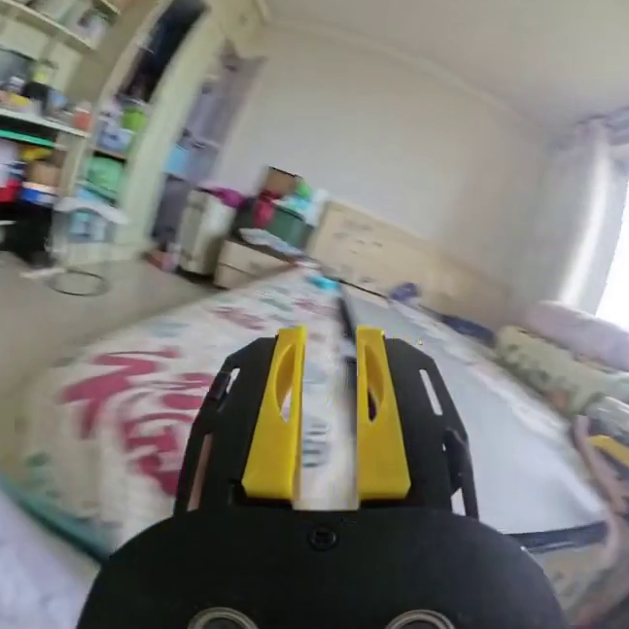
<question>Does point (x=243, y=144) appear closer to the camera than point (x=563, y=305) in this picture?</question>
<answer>Nope</answer>
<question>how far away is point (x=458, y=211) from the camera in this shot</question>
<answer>Approx. 9.7 feet</answer>
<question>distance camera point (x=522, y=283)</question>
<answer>Approx. 9.2 feet</answer>
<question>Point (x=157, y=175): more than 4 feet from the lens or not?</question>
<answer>Yep</answer>
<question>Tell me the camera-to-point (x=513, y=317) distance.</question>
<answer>Approx. 9.3 feet</answer>
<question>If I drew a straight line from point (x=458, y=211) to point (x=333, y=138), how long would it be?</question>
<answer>Approx. 5.7 feet</answer>
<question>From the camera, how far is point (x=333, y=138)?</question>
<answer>Approx. 9.4 feet</answer>
